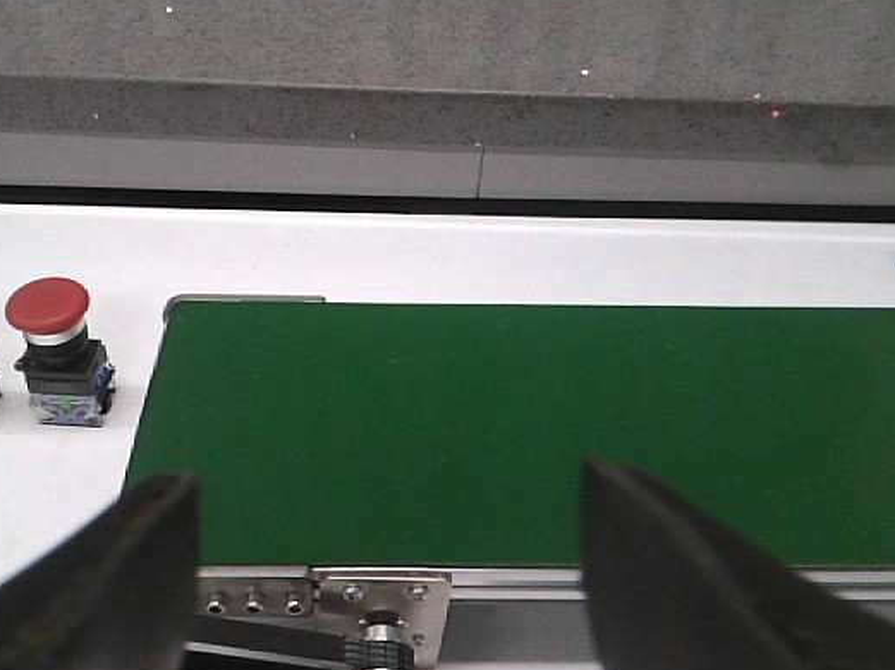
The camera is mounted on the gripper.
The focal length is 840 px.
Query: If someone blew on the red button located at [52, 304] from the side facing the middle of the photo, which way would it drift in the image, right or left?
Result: left
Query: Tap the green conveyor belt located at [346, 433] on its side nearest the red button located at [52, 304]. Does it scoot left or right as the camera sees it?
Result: right
